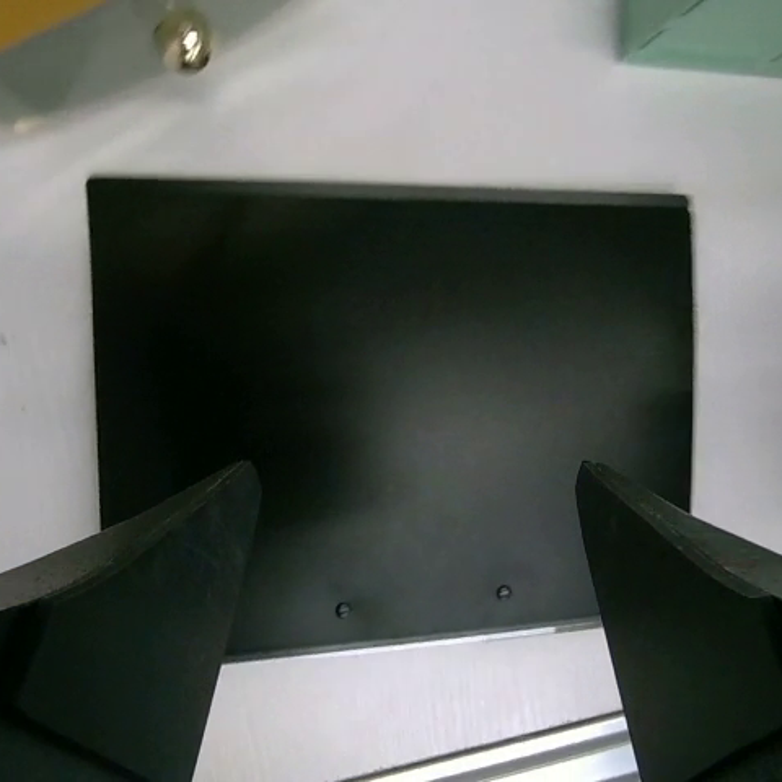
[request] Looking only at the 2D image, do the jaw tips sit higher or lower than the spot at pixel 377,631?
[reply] higher
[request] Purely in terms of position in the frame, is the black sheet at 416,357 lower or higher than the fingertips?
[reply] higher
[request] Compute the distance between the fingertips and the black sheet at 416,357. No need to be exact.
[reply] 187mm
